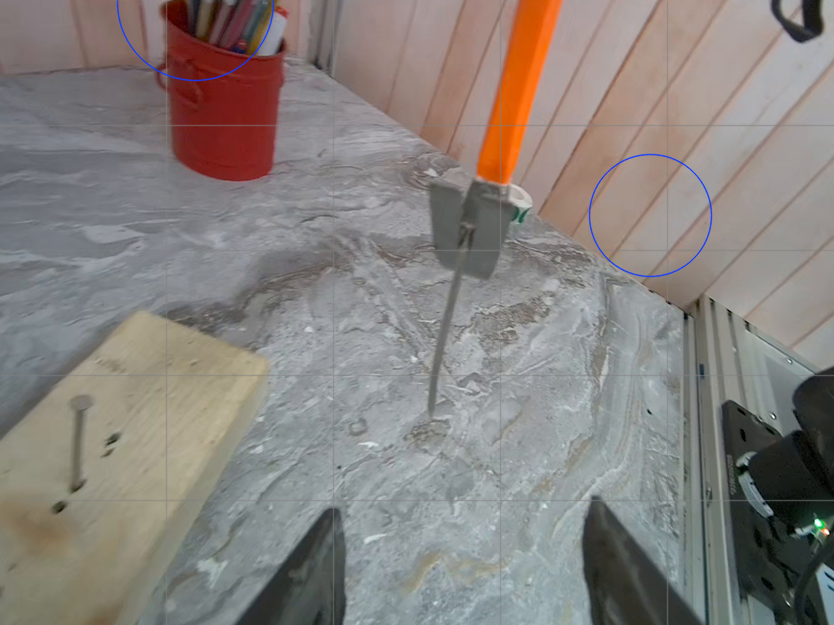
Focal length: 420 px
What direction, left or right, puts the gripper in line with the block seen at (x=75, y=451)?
left
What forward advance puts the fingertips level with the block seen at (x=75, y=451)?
6.4 cm
